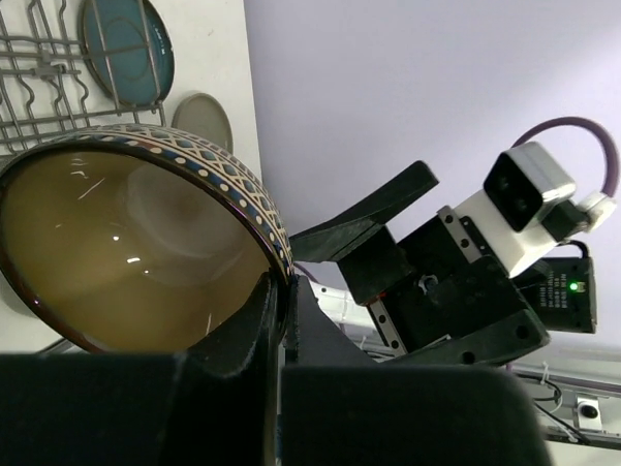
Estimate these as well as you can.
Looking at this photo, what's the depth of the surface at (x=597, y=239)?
69.6 centimeters
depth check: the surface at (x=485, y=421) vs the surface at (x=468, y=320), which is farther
the surface at (x=468, y=320)
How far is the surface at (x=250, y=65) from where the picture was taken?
80.5 centimeters
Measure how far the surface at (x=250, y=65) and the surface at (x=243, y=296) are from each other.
72.6 centimeters
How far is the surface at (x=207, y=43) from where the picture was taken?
62.8 centimeters
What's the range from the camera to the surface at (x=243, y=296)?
18.2 centimeters
